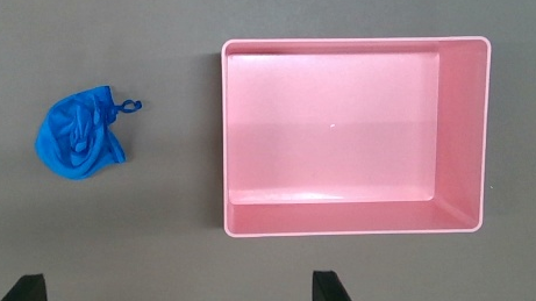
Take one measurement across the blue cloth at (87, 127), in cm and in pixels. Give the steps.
True size ≈ 12.5 cm
Opposite edges: (72, 178), (99, 88)
Size in the image = √((99 − 72)² + (178 − 88)²) = 94 px
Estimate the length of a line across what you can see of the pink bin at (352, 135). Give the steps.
True size ≈ 33.0 cm
Opposite edges: (223, 138), (484, 135)
Size in the image = √((484 − 223)² + (138 − 135)²) = 261 px
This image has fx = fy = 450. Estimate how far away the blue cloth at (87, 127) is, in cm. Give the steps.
Distance from the camera = focal length × true size / size in the image = 450 × 12.5 / 94 = 59.8 cm
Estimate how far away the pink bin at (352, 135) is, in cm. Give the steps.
Distance from the camera = focal length × true size / size in the image = 450 × 33.0 / 261 = 56.9 cm
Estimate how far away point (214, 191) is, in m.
0.639
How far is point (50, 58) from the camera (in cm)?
62.3
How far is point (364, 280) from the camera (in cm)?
65.1
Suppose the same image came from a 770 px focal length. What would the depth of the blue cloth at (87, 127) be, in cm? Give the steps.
Distance from the camera = focal length × true size / size in the image = 770 × 12.5 / 94 = 102.4 cm
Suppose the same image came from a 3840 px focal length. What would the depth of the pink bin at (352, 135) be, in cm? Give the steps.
Distance from the camera = focal length × true size / size in the image = 3840 × 33.0 / 261 = 485.5 cm
